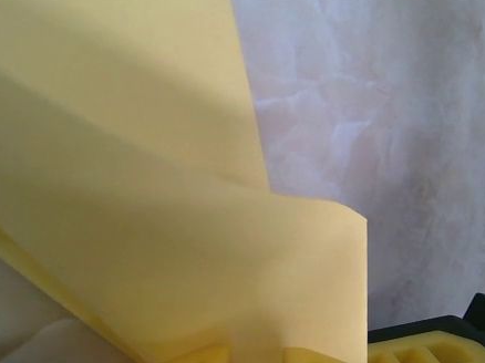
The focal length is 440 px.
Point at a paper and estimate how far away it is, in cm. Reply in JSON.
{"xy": [129, 161], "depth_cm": 7.8}
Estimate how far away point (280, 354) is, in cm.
10.5
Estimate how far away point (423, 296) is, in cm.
19.9
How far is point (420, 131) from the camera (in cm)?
17.0
